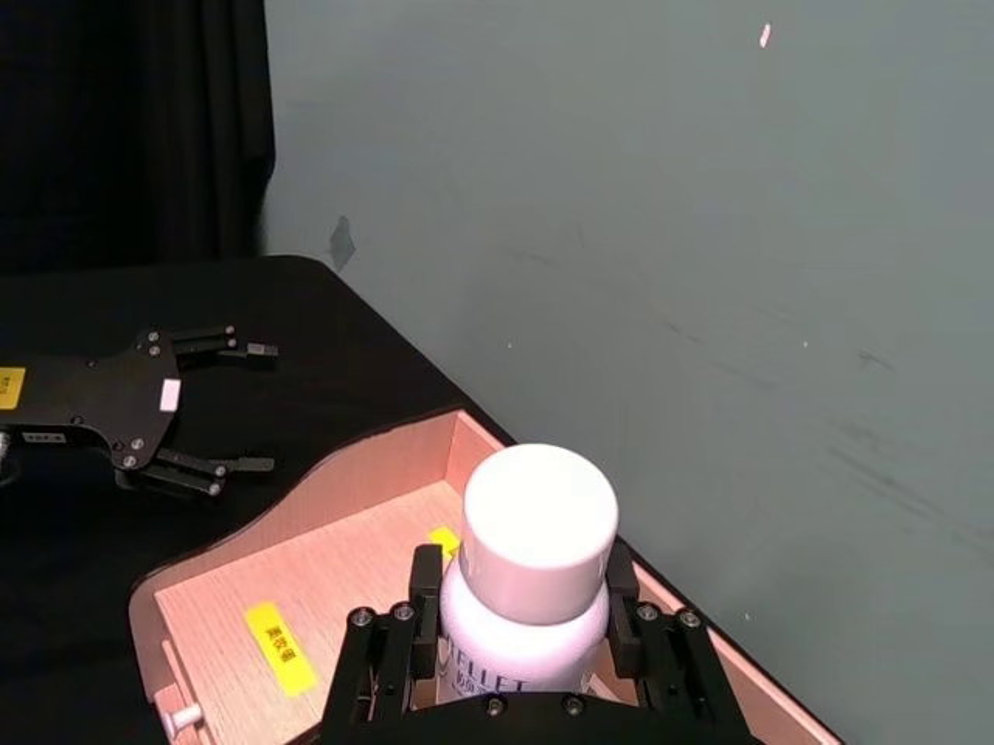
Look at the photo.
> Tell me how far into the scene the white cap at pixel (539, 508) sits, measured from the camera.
about 13.3 cm
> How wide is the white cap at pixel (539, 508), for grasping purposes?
about 3.2 cm
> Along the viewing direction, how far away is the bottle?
about 12.6 cm
